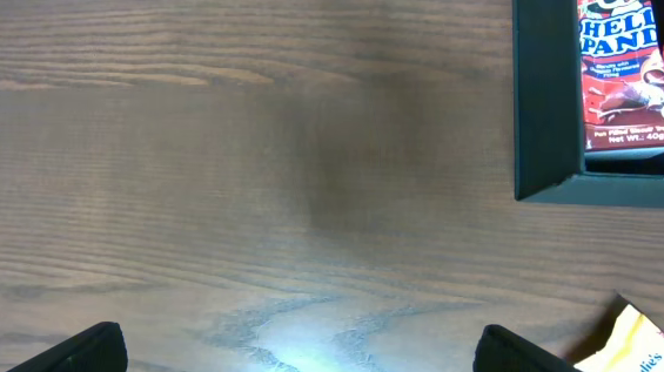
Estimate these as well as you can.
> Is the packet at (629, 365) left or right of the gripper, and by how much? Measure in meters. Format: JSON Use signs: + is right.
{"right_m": 0.219}
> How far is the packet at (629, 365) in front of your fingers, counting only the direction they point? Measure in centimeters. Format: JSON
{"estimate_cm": 10.8}
